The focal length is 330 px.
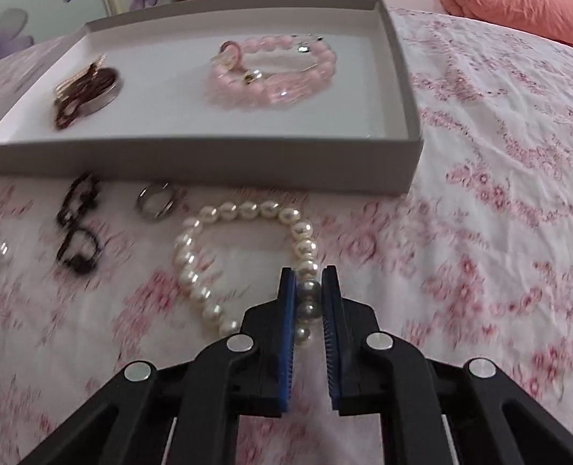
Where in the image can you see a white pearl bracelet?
(244,253)

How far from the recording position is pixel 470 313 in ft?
0.379

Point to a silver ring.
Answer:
(157, 201)

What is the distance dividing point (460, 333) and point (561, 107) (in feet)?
0.711

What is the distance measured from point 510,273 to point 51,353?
0.209 m

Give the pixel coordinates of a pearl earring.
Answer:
[2, 250]

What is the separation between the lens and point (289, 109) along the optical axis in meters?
0.190

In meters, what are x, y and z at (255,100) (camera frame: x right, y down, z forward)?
(-0.020, -0.081, 0.194)

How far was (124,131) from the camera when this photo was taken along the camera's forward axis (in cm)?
19.5

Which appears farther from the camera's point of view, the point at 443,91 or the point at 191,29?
the point at 191,29

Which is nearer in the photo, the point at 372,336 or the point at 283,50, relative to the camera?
the point at 372,336

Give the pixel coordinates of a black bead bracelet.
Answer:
(80, 230)

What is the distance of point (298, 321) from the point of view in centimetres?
12.0

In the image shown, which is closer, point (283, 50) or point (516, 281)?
point (516, 281)

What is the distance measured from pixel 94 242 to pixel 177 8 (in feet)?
0.831

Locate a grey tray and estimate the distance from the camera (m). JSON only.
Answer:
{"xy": [201, 157], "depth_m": 0.142}

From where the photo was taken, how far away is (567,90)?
0.198 m

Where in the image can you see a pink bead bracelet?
(274,77)

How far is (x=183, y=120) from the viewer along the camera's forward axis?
19.4 centimetres

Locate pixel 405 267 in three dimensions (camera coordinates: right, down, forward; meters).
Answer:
(0.049, 0.015, 0.130)

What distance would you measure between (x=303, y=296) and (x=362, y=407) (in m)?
0.056

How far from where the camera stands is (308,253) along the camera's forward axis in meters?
0.134

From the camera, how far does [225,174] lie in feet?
0.495
